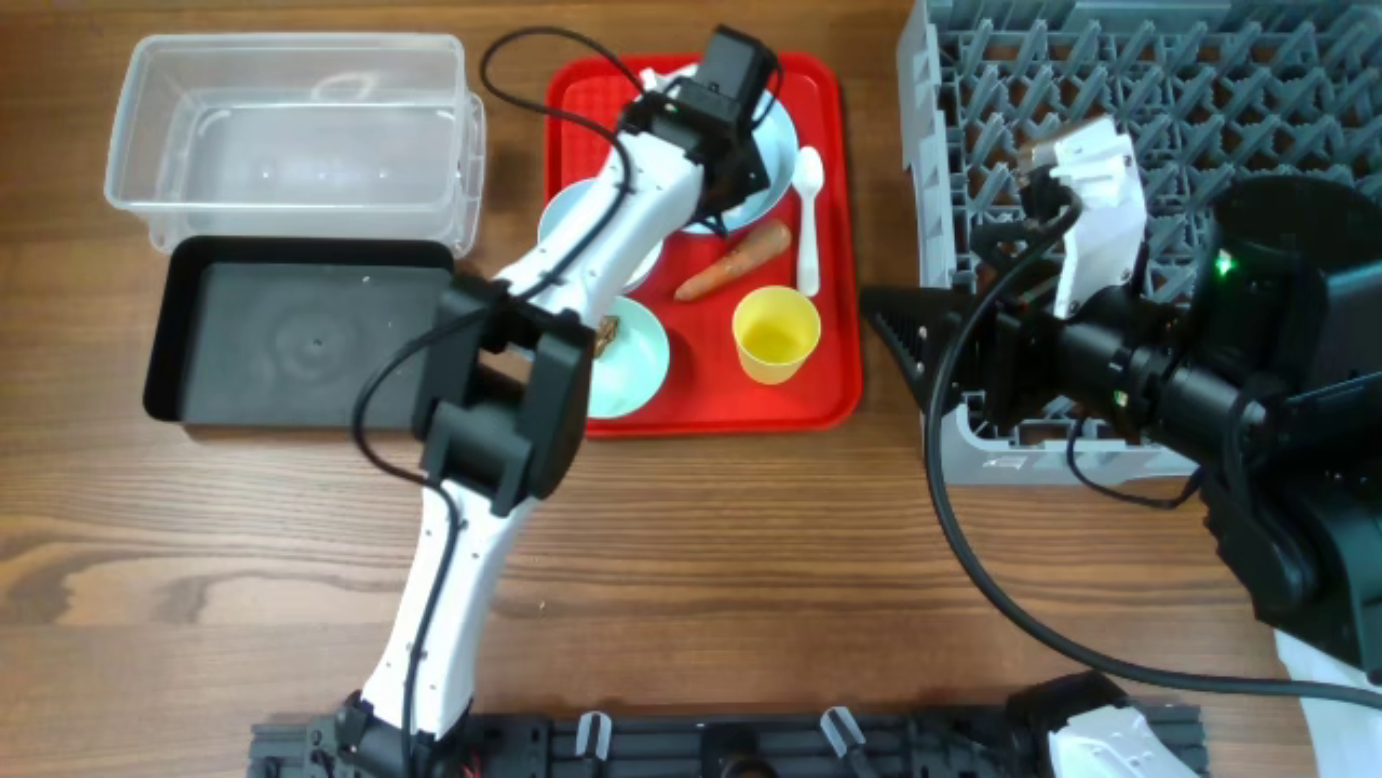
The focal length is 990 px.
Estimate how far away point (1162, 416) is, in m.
0.42
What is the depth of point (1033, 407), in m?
0.48
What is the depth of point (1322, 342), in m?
0.35
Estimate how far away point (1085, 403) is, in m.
0.46
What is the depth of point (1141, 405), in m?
0.43
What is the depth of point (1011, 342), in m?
0.45
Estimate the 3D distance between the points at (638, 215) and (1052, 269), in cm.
26.4
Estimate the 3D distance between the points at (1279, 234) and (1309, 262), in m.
0.02
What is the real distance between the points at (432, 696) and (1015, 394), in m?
0.43
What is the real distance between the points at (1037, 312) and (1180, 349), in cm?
6.1
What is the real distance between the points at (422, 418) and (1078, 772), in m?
0.48
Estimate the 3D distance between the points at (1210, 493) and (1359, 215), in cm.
11.6
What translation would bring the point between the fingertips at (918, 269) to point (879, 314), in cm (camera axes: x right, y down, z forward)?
-2.7, 2.7, -2.9
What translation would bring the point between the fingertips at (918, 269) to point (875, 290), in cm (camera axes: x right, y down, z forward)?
-3.1, 1.6, -3.8
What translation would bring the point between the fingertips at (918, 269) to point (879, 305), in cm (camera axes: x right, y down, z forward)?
-2.9, 2.4, -3.9
